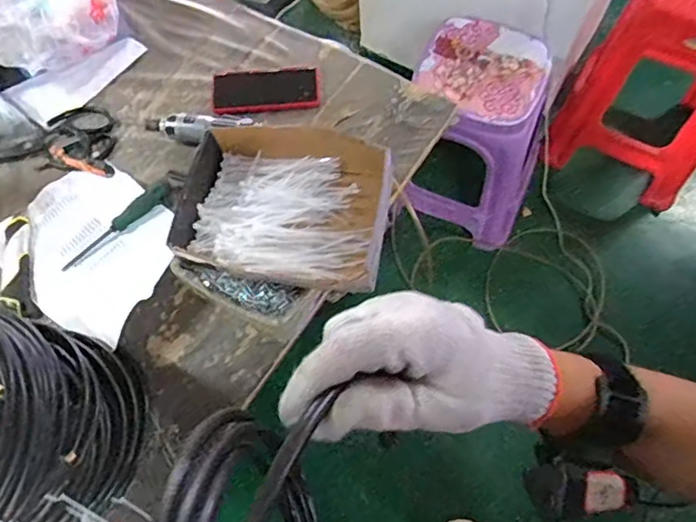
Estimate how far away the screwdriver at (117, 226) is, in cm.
77.2
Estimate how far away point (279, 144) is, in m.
0.664
